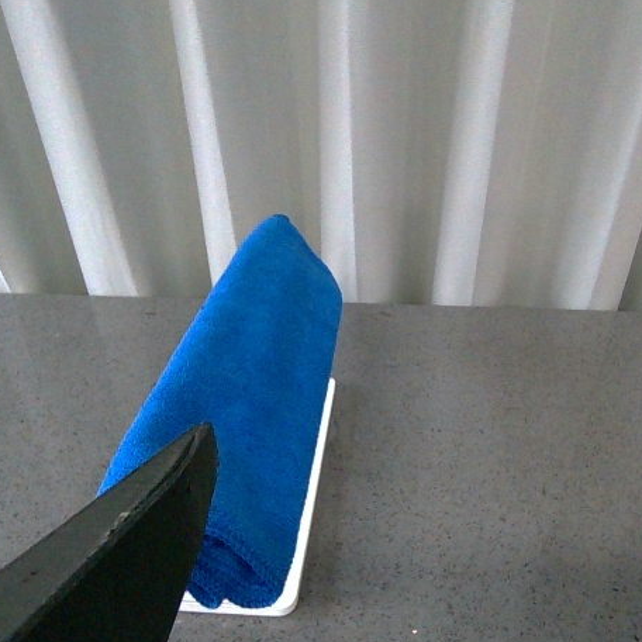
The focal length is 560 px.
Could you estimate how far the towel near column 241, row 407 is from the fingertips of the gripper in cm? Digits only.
22.9
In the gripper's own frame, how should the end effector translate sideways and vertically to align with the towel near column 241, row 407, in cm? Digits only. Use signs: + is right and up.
[-9.0, -12.3]
